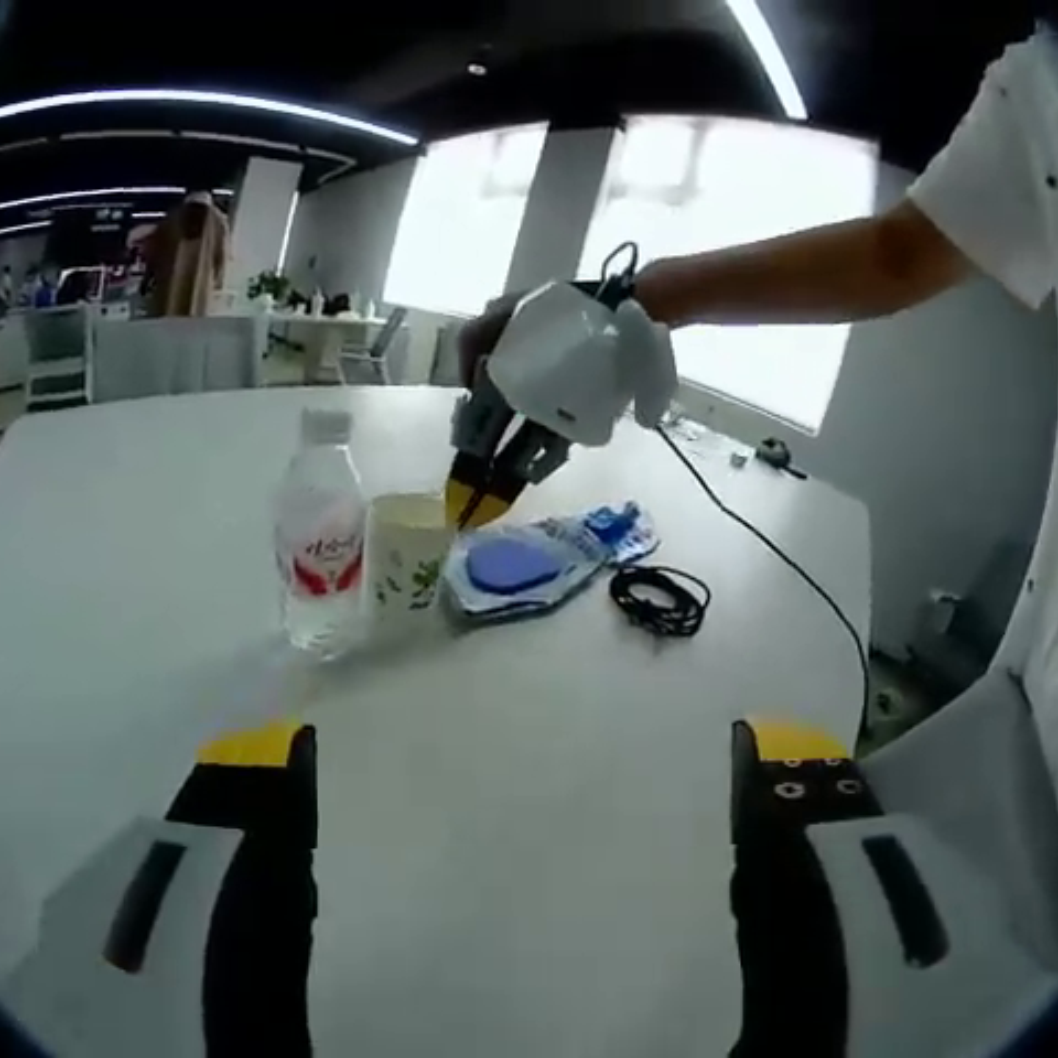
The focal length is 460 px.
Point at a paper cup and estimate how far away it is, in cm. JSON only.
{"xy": [406, 530], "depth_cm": 29.8}
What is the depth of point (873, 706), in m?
1.50
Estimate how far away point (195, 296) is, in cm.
177.8
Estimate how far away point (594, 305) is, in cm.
20.5
